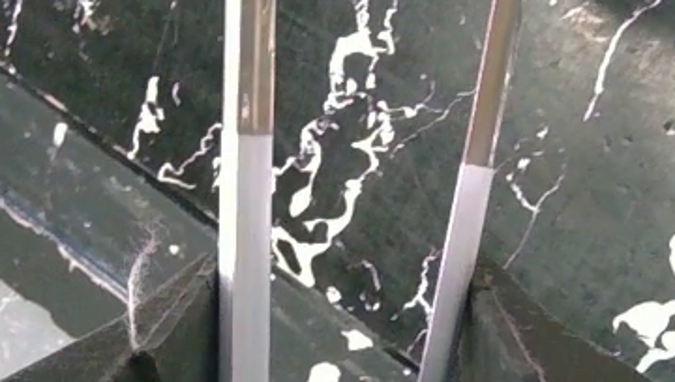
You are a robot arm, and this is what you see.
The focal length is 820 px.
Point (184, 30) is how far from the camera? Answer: Roughly 32.8cm
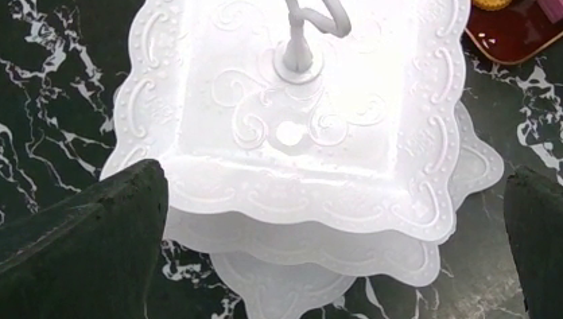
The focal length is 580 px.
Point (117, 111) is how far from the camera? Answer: Roughly 25.3cm
